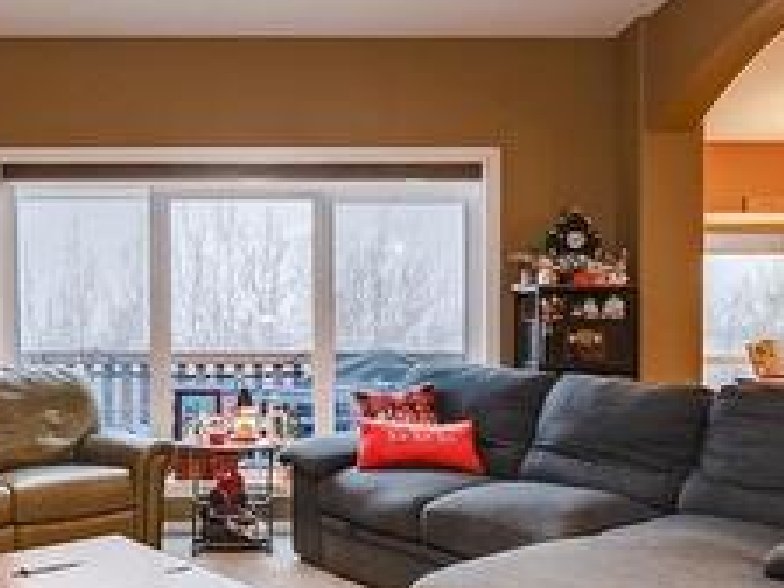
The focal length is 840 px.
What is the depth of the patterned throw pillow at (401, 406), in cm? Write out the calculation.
Endpoints: (355, 409), (437, 402)
Actual span: about 38.9 cm
Apparent span = sqrt((437 - 355)^2 + (409 - 402)^2) = 82 px
Depth = focal length * actual span / apparent span = 840 * 38.9 / 82 = 398.5 cm
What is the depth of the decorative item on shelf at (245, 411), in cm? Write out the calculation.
Endpoints: (245, 387), (245, 442)
Actual span: about 27.1 cm
Apparent span = 442 - 387 = 55 px
Depth = focal length * actual span / apparent span = 840 * 27.1 / 55 = 413.9 cm
